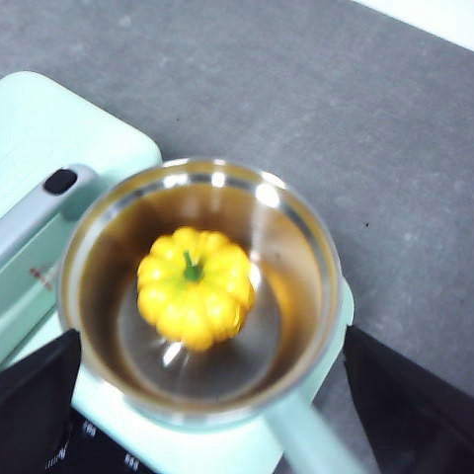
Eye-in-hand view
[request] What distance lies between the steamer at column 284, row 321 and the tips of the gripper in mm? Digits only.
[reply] 180
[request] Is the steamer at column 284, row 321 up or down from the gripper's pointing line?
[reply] down
